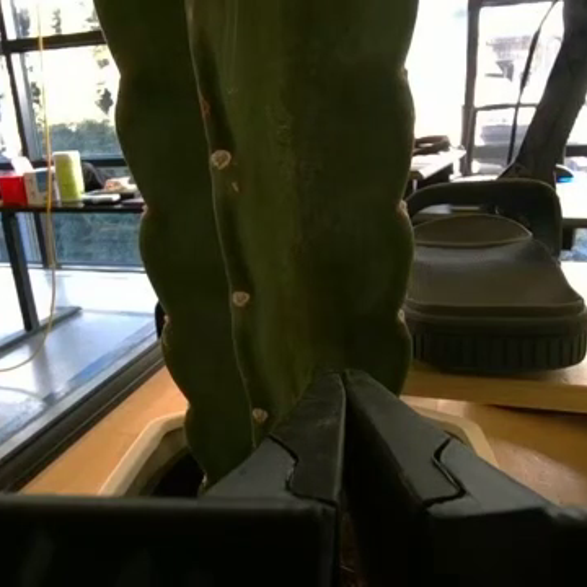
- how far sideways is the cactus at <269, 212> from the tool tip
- left by 0.5 inches
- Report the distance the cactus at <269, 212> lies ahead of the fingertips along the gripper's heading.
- 0.3 inches
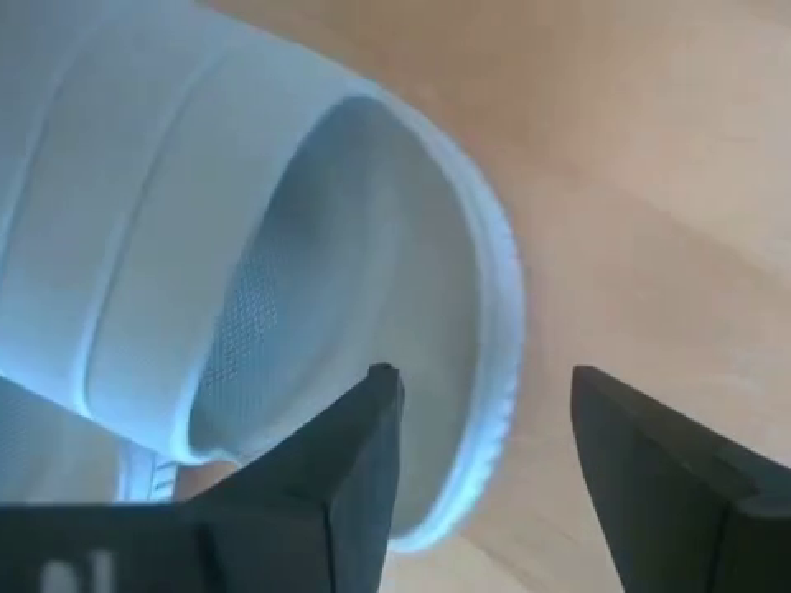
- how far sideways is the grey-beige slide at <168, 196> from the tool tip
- left by 2.4 inches
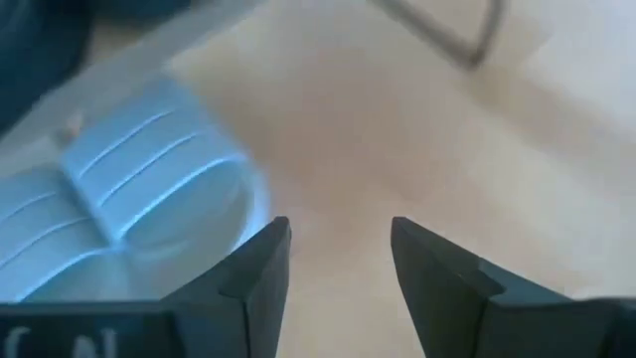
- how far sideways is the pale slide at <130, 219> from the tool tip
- left by 4.8 inches
